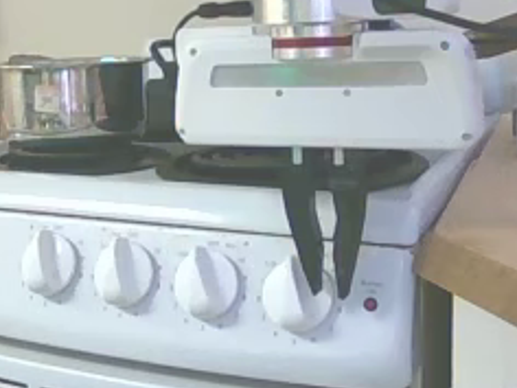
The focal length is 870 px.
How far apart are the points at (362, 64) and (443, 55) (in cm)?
5.0
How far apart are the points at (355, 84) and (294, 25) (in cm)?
5.4
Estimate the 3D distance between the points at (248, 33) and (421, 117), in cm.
12.2
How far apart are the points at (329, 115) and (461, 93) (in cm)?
8.0
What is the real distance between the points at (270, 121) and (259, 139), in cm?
1.4
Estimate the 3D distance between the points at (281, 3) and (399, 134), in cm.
10.6
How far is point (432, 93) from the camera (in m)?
0.51
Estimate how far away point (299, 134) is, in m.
0.55
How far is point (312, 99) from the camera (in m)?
0.55
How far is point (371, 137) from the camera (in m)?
0.53
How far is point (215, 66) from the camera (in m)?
0.58
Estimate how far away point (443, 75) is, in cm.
50.6
